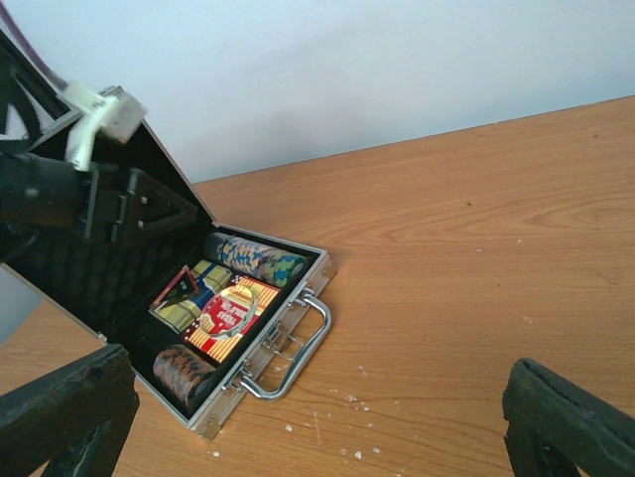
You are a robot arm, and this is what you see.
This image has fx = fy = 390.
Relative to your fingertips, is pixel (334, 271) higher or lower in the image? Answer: Pixel (334, 271) is higher in the image.
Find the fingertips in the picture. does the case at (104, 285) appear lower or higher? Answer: In the picture, the case at (104, 285) appears higher than the fingertips.
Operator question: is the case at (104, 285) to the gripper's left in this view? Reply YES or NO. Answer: YES
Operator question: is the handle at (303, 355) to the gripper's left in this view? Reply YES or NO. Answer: YES
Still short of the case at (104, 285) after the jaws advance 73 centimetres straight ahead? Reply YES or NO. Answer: NO
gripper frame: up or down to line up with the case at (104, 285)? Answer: To aim directly at the case at (104, 285), the end effector must shift, in its own frame, down.
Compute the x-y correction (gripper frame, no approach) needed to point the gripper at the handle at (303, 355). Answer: Go 0.017 metres to the left and 0.186 metres down.
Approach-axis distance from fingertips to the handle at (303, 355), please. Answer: 0.192 metres from the fingertips.
